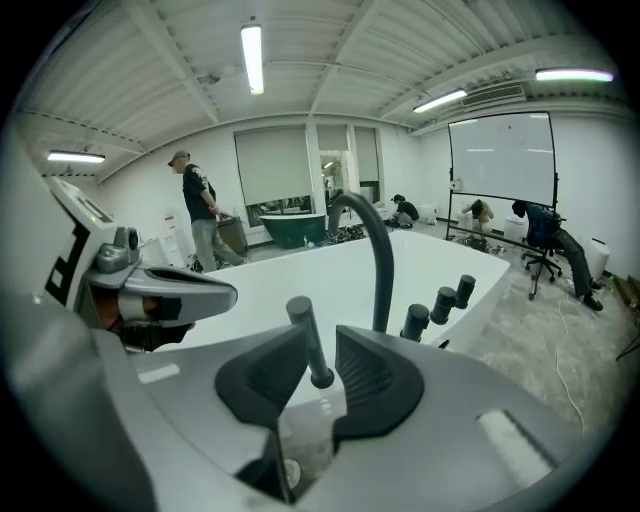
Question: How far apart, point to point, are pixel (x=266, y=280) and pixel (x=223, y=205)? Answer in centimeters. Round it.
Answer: About 275 cm apart.

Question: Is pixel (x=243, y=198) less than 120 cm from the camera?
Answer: Nope.

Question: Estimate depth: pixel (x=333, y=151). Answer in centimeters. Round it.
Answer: Looks like 299 cm.

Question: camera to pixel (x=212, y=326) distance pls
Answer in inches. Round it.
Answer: Around 28 in.

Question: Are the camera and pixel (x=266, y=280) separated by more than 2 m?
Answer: Nope.

